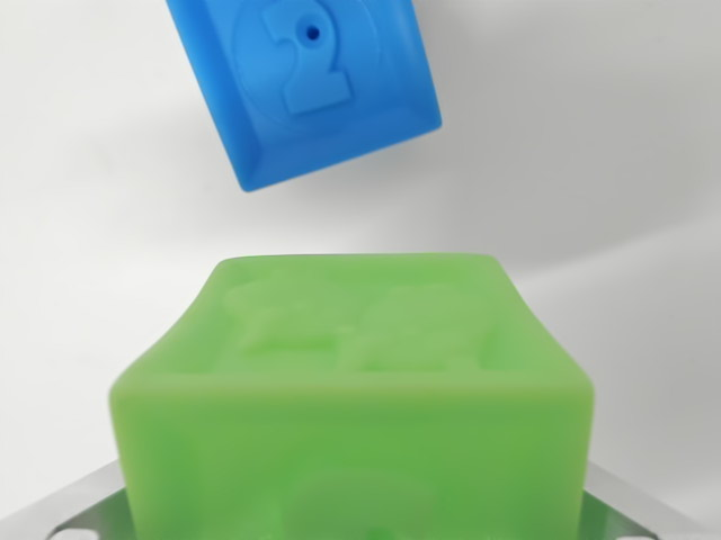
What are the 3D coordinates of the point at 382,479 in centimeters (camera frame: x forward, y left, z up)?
(7.1, -0.2, -2.6)

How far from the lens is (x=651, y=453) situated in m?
0.227

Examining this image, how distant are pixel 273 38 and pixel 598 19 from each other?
108mm

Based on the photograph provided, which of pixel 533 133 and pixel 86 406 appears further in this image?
pixel 86 406

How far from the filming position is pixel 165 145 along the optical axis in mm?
194

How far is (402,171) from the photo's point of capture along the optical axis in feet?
0.643

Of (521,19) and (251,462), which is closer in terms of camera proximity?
(251,462)

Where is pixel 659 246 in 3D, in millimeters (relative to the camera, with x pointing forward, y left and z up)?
(202, -102, 9)

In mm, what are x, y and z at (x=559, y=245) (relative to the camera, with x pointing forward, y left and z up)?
(203, -67, 9)

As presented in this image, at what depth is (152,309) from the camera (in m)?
0.212

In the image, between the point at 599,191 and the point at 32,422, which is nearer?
the point at 599,191

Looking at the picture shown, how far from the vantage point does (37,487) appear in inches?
9.25

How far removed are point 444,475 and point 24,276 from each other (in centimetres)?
19.4

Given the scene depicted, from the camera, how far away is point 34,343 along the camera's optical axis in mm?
217

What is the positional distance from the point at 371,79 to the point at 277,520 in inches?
4.12

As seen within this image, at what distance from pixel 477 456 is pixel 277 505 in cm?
2.6

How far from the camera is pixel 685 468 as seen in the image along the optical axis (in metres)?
0.228

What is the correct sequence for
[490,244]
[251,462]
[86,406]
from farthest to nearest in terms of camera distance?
1. [86,406]
2. [490,244]
3. [251,462]

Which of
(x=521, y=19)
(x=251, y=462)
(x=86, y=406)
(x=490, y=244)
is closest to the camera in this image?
(x=251, y=462)

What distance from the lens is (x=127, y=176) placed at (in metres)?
0.198

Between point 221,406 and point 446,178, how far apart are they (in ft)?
0.474

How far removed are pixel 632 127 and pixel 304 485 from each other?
170 mm

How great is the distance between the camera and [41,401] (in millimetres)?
224
